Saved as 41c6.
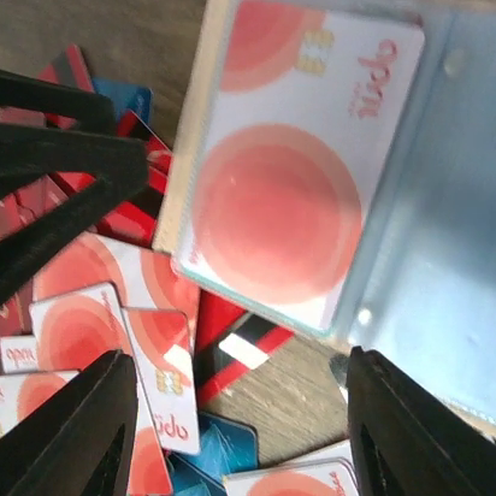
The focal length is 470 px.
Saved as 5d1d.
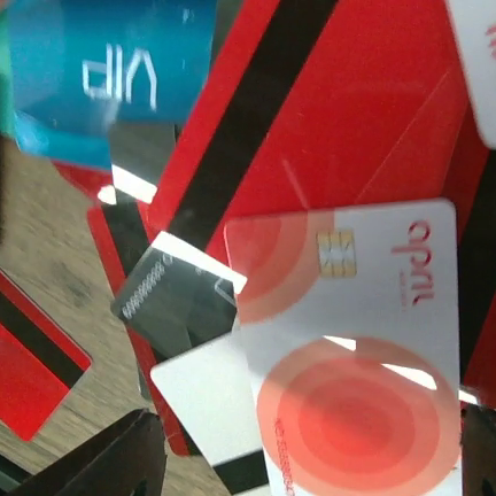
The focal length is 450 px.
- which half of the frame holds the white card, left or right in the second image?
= right
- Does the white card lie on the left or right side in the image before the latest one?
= left
